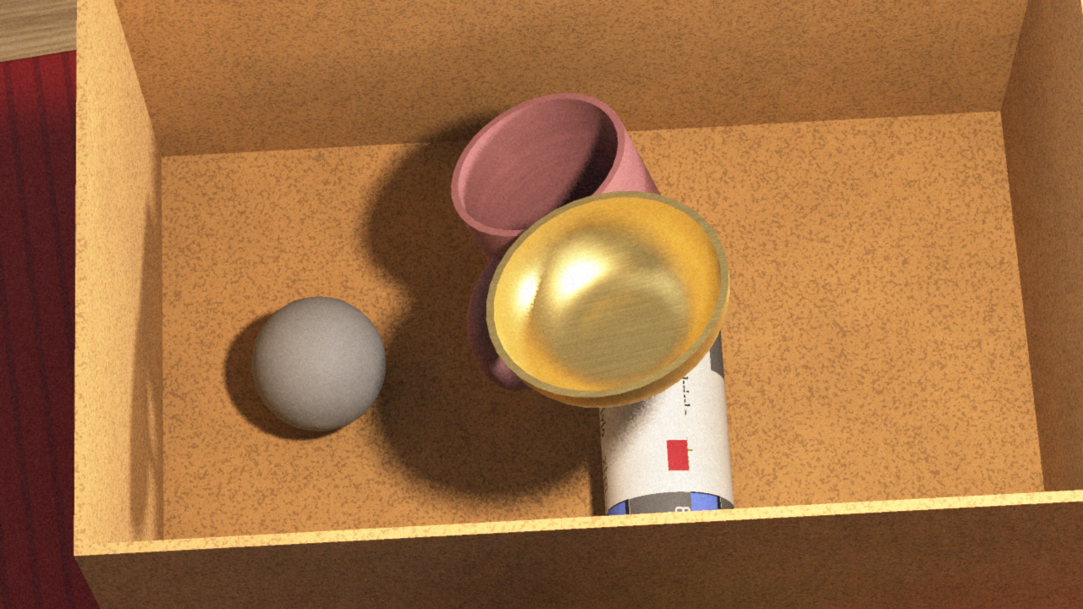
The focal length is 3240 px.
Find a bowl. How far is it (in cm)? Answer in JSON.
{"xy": [609, 299], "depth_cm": 124.5}
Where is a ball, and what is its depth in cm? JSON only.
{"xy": [318, 364], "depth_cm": 133.5}
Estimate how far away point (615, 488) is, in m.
1.326
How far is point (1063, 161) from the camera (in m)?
1.271
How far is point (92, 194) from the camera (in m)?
1.203
